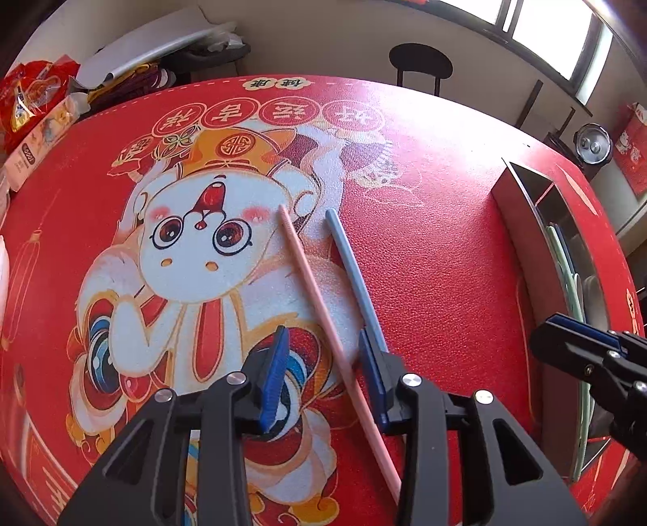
Question: Quick one: depth of the point at 168,161 in inches? Leave out the unit.
Answer: 7.6

Question: So how far away from us is the point at 459,89 in this picture in inches? Leave out the unit.
Answer: 31.3

Question: Report the depth value at the point at 291,234. Measure in inches. Leave out the unit.
Answer: 6.3

Question: If you stretched a string from the point at 291,234 straight to the point at 488,301, how long would it be in inches? Leave out the unit.
Answer: 5.7

Question: What's the camera's distance to the point at 488,301 in inches? Leave out the unit.
Answer: 5.8

Question: how far is the point at 193,327 from the point at 338,66 in real life
Measure in inches. Leave out the unit.
Answer: 43.7

Question: Camera-to-point at 338,66 range in inches? Leave out the unit.
Answer: 31.0

Question: So how far away from us is the point at 193,327 in this picture in inches? Leave out the unit.
Answer: 5.0

